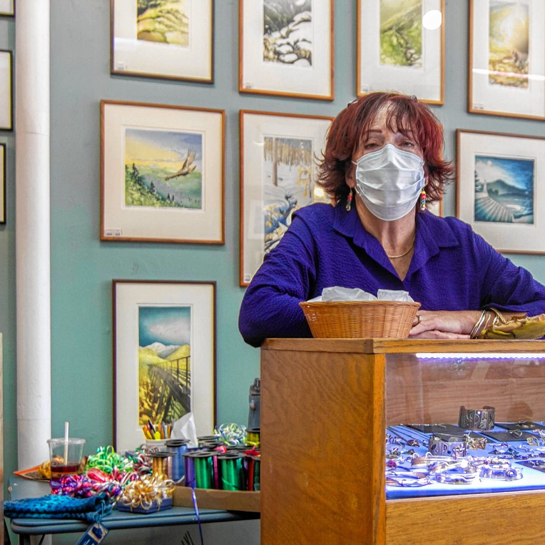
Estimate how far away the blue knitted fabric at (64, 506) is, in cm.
255.3
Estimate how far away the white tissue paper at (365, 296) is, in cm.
174.3
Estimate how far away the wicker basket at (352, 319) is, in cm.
158.8
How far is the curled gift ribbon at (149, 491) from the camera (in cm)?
265.4
